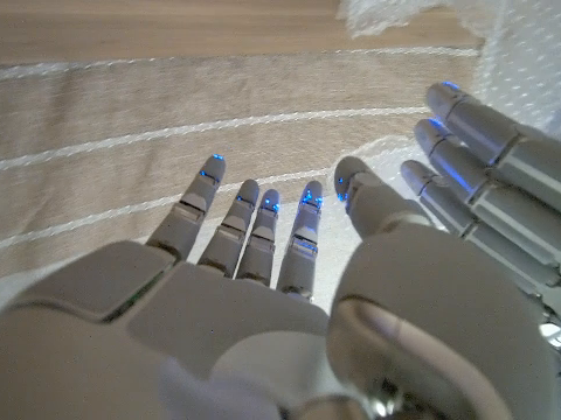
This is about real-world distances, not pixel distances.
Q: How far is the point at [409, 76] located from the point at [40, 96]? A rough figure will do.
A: Measured point to point, the point at [409, 76] and the point at [40, 96] are 651 mm apart.
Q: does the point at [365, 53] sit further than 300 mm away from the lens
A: yes
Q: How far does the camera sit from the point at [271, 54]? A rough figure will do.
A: Judging by eye, the point at [271, 54] is 455 mm from the camera.
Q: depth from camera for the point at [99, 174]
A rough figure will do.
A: The photo places the point at [99, 174] at a depth of 416 mm.
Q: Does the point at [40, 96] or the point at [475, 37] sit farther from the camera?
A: In this photo, of the point at [40, 96] and the point at [475, 37], the more distant one is the point at [475, 37].
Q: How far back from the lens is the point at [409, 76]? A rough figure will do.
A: The point at [409, 76] has a depth from the camera of 558 mm.
